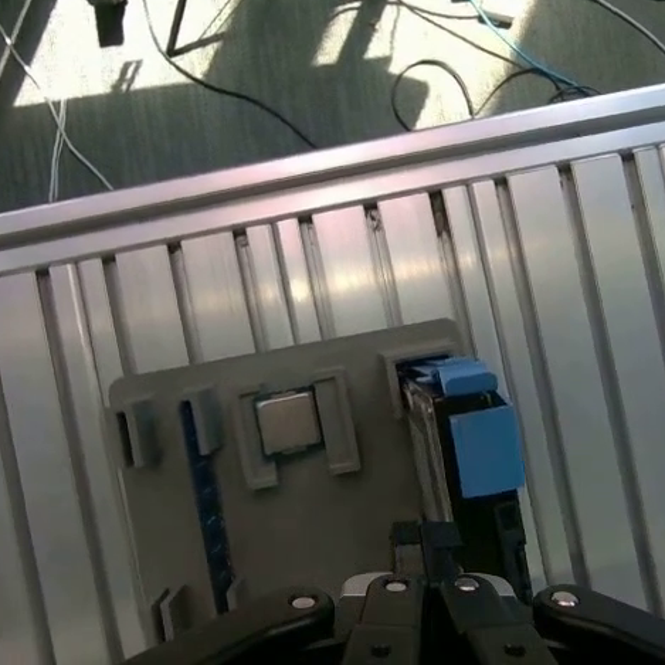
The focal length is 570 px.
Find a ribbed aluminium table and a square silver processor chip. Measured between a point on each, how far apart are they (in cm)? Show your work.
Ribbed aluminium table: at (643, 309), depth: about 33.8 cm
Square silver processor chip: at (287, 420), depth: about 31.5 cm
Difference in the image plane: about 22.0 cm
Depth difference = 33.8 - 31.5 = 2.3 cm
Total distance = sqrt(difference in the image plane^2 + depth difference^2) = sqrt(22.0^2 + 2.3^2) = 22.1 cm
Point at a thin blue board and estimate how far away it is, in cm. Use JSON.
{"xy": [211, 531], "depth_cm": 30.5}
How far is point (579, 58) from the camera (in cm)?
119.4
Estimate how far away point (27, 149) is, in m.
1.166
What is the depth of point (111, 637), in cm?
33.0
